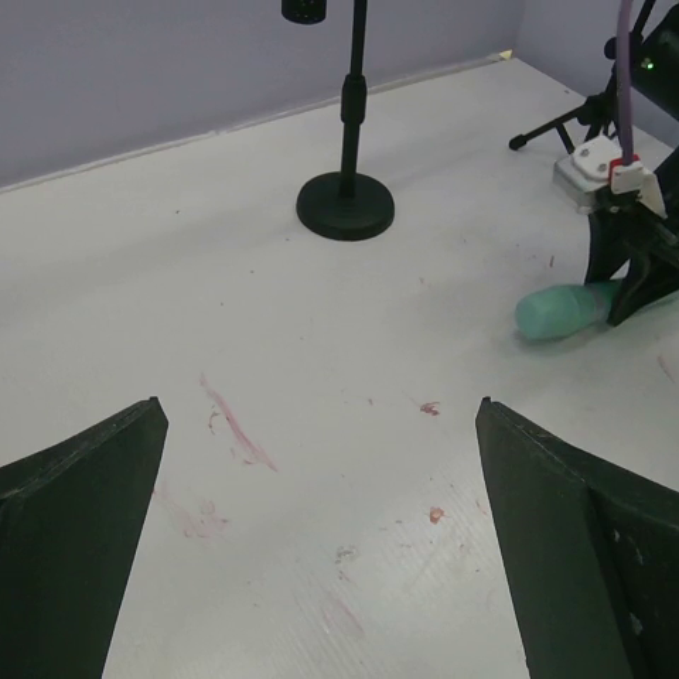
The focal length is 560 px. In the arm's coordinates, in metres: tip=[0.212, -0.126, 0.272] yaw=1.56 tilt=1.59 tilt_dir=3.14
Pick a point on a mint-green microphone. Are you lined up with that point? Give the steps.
Mint-green microphone: pixel (555, 311)
Going straight down, the gripper lands at: (308, 648)
Error right in the image ≈ 0.201 m
Error up in the image ≈ 0.254 m
Image right, in the arm's axes = (cos(yaw), sin(yaw)) = (cos(1.56), sin(1.56)) = (0.011, 1.000)
Image up, in the arm's axes = (-sin(yaw), cos(yaw)) = (-1.000, 0.011)
Move = error right * image right + error up * image up = 0.201 * (0.011, 1.000) + 0.254 * (-1.000, 0.011) = (-0.252, 0.204) m
New position = tip + move = (0.212, -0.126) + (-0.252, 0.204) = (-0.040, 0.078) m
Distance to move = sqrt((-0.252)^2 + 0.204^2) = 0.324 m
Lined up (within 0.02 m)? 0.324 >= 0.02, so no
